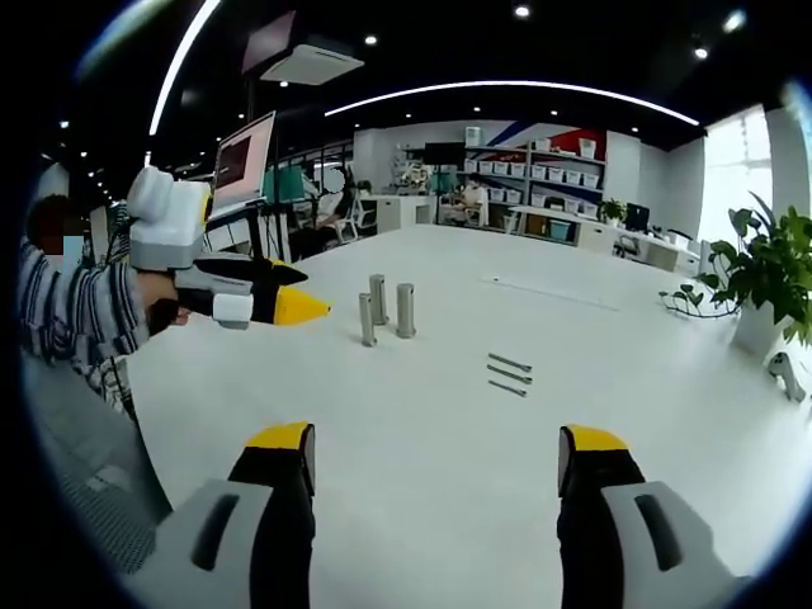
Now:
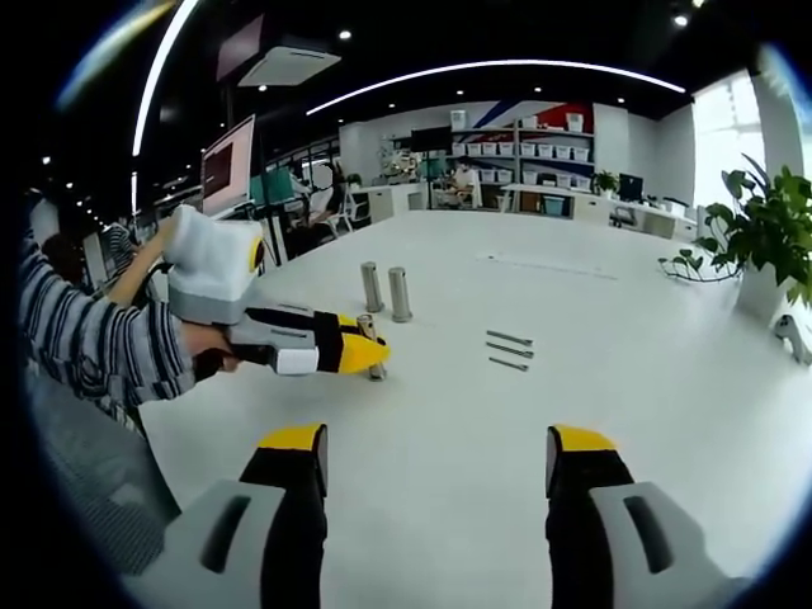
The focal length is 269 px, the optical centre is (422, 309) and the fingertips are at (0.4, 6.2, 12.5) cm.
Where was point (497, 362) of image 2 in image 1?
[496, 386]
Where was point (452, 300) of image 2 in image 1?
[456, 319]
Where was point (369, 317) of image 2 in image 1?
[372, 328]
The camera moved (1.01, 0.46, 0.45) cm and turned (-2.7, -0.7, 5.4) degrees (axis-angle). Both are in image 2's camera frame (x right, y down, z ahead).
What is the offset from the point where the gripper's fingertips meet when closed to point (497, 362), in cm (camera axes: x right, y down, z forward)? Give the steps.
Match in image 1: (496, 386)
Lens distortion: small
With the camera's turn undone = (496, 386) rotated by (2.7, 0.7, -5.4) degrees = (505, 365)
Parallax in x = 505 - 497 = 8 px, too small to triangulate
Depth by eye ≈ 24.9 cm
Right of the camera ≈ 7.2 cm
Down from the camera ≈ 5.1 cm
Offset = (right, down, depth) - fingertips = (7.2, 5.1, 24.9) - (0.4, 6.2, 12.5) = (6.8, -1.1, 12.4) cm
Between the fingers? no
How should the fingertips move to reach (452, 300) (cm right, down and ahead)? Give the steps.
Match in image 1: (456, 319)
Lens distortion: small
With the camera's turn undone = (456, 319) rotated by (2.7, 0.7, -5.4) degrees = (460, 303)
Parallax in x = 460 - 452 = 8 px, too small to triangulate
Depth by eye ≈ 36.8 cm
Right of the camera = (x - centre x) · depth / focal length = (452 - 422) · 36.8 / 269 = 4.1 cm
Down from the camera = (y - centre y) · depth / focal length = (300 - 309) · 36.8 / 269 = -1.2 cm
Offset = (right, down, depth) - fingertips = (4.1, -1.2, 36.8) - (0.4, 6.2, 12.5) = (3.7, -7.4, 24.3) cm
Between the fingers? no
